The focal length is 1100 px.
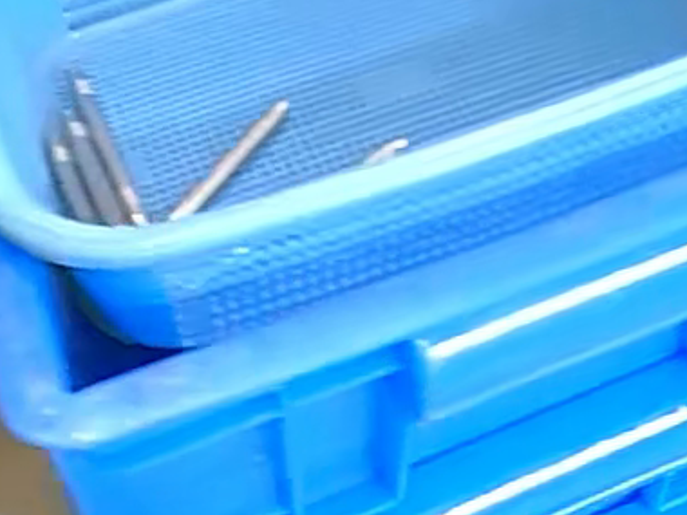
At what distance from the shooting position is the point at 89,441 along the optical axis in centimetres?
25.9

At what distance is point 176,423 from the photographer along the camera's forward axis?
26.9cm

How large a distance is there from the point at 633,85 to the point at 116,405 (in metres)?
0.16

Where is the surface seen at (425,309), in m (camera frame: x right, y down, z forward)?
(0.020, 0.013, 0.273)

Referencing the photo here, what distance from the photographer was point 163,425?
267 mm

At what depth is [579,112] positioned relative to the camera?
29.0 centimetres

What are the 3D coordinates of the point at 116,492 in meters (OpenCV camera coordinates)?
(-0.058, 0.059, 0.288)

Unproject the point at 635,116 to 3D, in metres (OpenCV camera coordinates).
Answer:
(0.086, -0.041, 0.321)

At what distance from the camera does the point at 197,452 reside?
28.9 centimetres

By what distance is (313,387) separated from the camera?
28.7 cm

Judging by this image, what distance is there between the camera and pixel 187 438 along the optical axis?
279mm

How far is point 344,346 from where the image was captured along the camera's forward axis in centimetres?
27.0

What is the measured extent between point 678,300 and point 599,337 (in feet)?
0.09

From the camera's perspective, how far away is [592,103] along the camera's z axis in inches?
11.43
